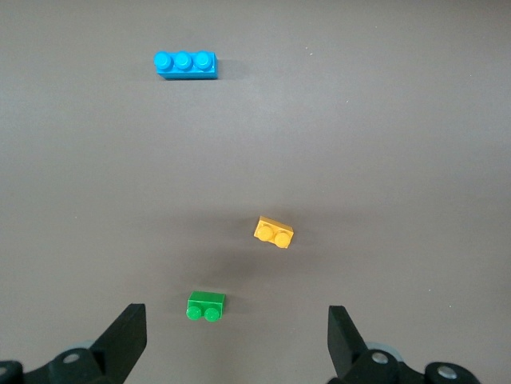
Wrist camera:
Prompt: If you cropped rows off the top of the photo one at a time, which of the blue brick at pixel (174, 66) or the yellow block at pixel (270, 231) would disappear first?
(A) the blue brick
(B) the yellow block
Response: A

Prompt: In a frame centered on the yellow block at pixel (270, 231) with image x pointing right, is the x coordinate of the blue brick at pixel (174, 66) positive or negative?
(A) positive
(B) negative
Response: B

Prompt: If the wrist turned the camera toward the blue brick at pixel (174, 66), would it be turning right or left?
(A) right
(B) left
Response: B

